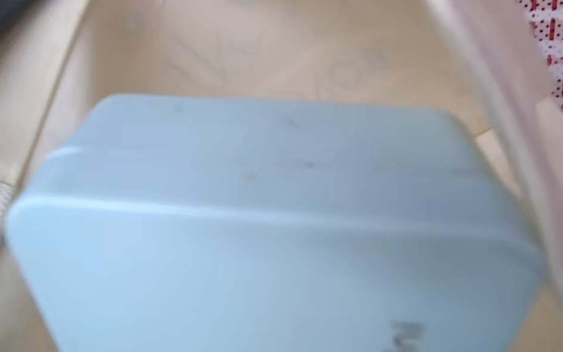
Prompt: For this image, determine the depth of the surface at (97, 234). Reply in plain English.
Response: From where the picture was taken, the surface at (97, 234) is about 0.051 meters away.

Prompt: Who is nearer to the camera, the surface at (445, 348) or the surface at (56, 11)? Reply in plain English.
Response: Checking the surface at (445, 348) against the surface at (56, 11), the one with less depth is the surface at (445, 348).

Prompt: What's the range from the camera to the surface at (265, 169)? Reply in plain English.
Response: Relative to the camera, the surface at (265, 169) sits at a depth of 0.053 meters.

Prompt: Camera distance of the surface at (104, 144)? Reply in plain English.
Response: The estimated depth of the surface at (104, 144) from the camera is 0.057 meters.

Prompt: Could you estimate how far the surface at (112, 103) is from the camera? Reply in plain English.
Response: From where the picture was taken, the surface at (112, 103) is about 0.064 meters away.

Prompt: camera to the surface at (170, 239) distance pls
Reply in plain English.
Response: Relative to the camera, the surface at (170, 239) sits at a depth of 0.050 meters.

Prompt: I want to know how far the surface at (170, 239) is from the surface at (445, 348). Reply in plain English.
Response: The straight-line distance between the surface at (170, 239) and the surface at (445, 348) is 0.038 meters.

